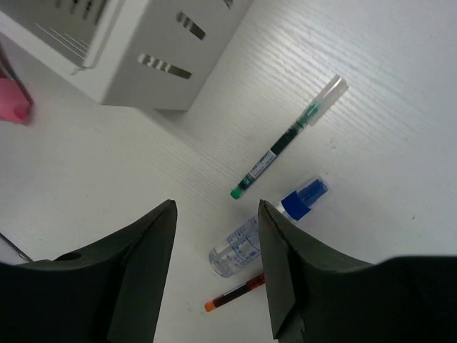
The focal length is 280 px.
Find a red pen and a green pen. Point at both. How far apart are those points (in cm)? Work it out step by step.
Red pen: at (255, 281), depth: about 28.3 cm
Green pen: at (329, 96), depth: about 23.9 cm
Difference in the image plane: about 18.5 cm
Depth difference = 28.3 - 23.9 = 4.4 cm
Total distance = sqrt(difference in the image plane^2 + depth difference^2) = sqrt(18.5^2 + 4.4^2) = 19.0 cm
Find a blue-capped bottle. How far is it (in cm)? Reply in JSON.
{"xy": [240, 248], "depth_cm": 25.6}
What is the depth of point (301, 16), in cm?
23.3
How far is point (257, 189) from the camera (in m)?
0.271
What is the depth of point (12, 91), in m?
0.299
